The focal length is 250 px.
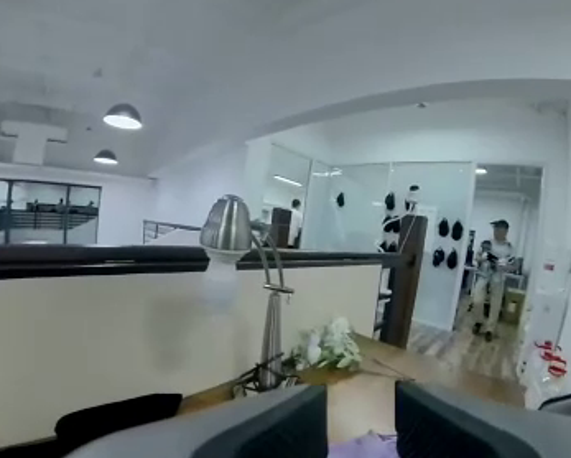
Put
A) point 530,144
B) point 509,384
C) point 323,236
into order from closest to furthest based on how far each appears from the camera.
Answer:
1. point 509,384
2. point 530,144
3. point 323,236

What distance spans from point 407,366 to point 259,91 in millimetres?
2978

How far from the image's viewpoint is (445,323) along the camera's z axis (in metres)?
2.751

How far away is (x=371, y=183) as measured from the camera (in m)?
3.871

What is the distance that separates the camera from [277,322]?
1.446 ft

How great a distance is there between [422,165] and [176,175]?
14.267 ft

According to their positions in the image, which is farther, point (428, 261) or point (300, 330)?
point (428, 261)

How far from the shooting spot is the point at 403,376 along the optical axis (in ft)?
1.714

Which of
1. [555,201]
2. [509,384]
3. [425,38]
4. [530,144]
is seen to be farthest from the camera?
[530,144]

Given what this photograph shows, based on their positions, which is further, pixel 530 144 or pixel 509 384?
pixel 530 144

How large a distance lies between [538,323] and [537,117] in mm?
2604

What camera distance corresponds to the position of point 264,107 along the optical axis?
265.8 centimetres

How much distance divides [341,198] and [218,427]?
436.6 cm

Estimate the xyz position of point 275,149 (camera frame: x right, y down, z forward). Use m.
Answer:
(-0.177, -1.236, 3.908)

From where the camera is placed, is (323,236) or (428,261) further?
(323,236)

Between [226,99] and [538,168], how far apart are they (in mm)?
4080

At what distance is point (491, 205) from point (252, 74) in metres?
3.885

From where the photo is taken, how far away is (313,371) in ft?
1.846

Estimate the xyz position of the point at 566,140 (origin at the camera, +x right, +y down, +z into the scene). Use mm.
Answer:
(3207, -1250, 1723)

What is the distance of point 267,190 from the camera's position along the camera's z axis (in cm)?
385.8

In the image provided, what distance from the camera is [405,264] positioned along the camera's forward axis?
54.15 inches

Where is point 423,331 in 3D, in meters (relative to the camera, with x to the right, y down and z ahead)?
(1.714, 1.307, 2.631)

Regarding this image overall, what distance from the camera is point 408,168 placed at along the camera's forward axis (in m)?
3.385
